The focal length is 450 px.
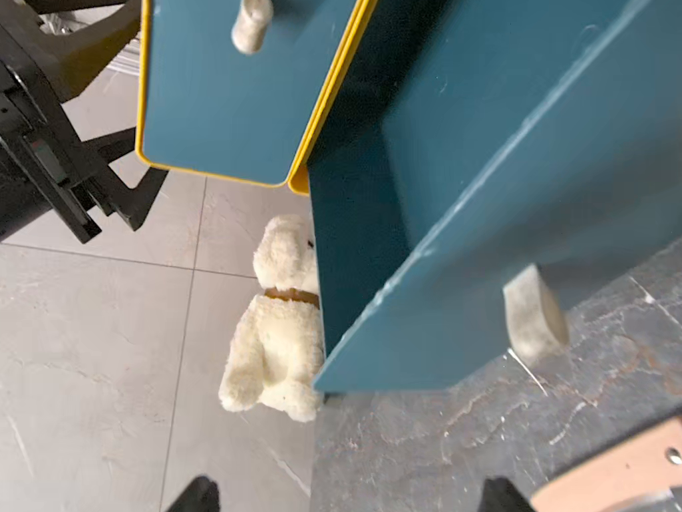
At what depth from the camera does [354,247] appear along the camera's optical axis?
23.0cm

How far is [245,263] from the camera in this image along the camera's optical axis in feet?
2.255

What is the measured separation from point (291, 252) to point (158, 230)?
0.801ft

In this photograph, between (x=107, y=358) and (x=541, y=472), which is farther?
(x=107, y=358)

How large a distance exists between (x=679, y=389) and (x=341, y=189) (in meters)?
0.177

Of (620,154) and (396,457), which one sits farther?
(396,457)

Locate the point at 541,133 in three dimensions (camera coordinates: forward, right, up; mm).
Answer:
(81, 37, 21)

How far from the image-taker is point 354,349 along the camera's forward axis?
0.152 metres

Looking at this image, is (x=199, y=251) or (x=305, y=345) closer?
(x=305, y=345)

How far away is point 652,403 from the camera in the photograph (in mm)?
195

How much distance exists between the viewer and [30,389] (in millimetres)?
576

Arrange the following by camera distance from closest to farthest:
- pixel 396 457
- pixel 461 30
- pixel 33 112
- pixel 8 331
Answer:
1. pixel 33 112
2. pixel 461 30
3. pixel 396 457
4. pixel 8 331

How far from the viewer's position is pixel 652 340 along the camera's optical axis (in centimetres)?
19.8

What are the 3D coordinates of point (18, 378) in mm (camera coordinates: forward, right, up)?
(575, -401, -141)

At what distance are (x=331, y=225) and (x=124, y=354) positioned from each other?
495mm

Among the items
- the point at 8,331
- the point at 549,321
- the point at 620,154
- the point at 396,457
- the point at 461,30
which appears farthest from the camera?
the point at 8,331

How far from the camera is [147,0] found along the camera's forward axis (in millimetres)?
155

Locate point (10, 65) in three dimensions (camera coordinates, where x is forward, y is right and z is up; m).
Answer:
(0.174, -0.127, 0.069)

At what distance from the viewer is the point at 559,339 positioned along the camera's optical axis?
0.114m

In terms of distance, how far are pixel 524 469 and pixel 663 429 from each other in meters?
0.094

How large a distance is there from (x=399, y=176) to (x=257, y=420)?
49.2cm

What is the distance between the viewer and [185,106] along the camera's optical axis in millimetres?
192

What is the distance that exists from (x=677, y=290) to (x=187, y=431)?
59.2cm
